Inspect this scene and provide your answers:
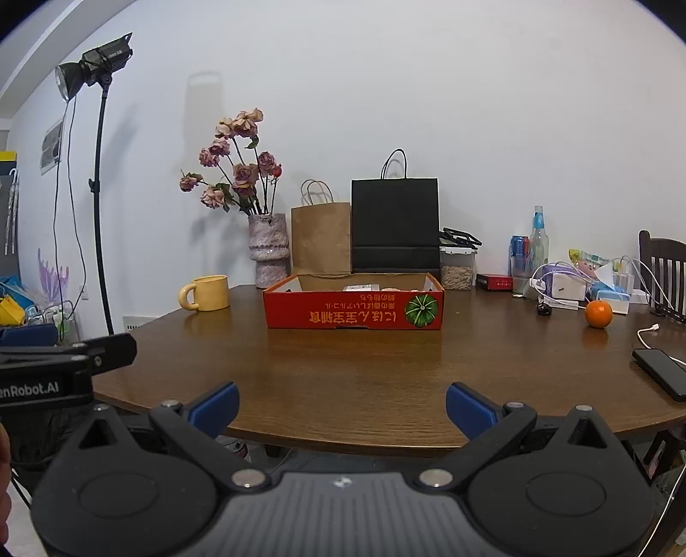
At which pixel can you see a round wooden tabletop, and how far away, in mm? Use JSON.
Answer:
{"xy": [365, 377], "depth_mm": 392}

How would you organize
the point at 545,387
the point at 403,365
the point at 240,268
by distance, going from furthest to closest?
the point at 240,268 > the point at 403,365 > the point at 545,387

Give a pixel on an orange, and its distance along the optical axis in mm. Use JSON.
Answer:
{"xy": [598, 313], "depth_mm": 487}

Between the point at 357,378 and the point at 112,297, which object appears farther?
the point at 112,297

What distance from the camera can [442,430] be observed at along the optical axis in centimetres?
27.6

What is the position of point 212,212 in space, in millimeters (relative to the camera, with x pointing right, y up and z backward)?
(-500, 369, -1104)

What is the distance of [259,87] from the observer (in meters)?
0.943

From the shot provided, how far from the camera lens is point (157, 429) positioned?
0.237 ft

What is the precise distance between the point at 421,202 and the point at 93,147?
1707 mm

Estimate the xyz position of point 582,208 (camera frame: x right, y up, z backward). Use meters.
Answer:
(0.799, 0.337, -0.813)

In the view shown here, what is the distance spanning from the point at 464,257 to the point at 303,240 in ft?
1.644

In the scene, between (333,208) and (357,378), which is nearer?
(357,378)

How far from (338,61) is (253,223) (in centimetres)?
65.8

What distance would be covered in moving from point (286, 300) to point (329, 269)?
1.391 ft

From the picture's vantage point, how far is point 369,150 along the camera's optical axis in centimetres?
93.5

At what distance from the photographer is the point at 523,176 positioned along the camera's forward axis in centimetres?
84.4

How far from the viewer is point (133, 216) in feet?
3.902

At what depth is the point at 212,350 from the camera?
0.495m

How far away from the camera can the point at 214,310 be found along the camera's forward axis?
0.743m
